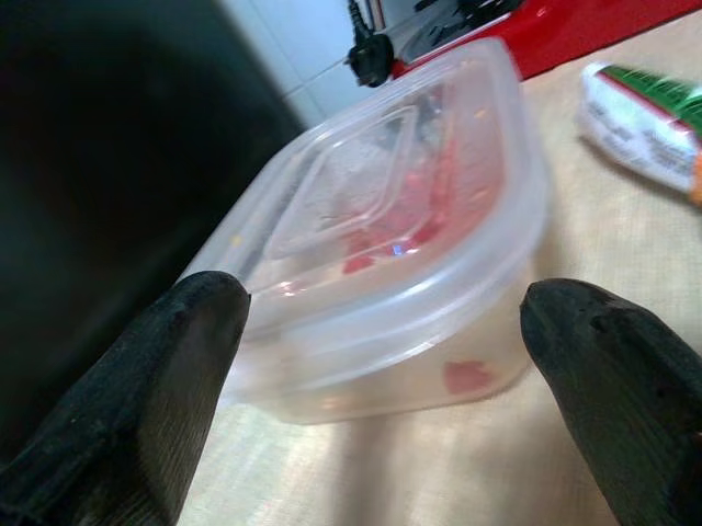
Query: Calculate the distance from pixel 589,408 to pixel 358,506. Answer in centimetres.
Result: Straight line: 8.3 cm.
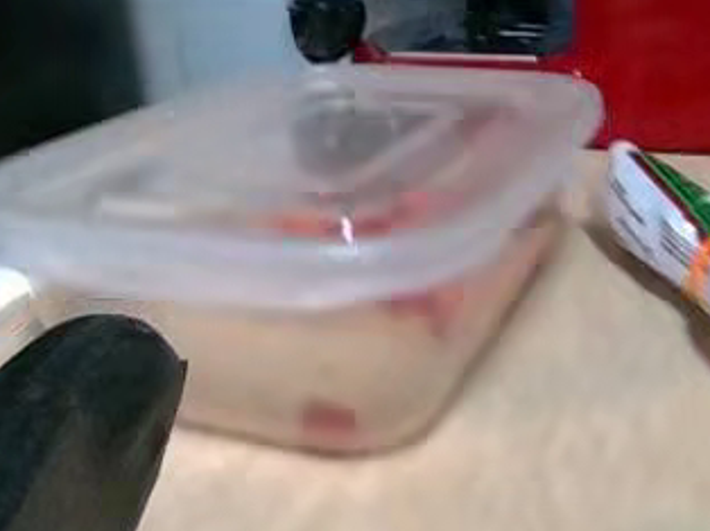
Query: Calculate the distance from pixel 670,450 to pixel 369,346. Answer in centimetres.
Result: Straight line: 7.5 cm.
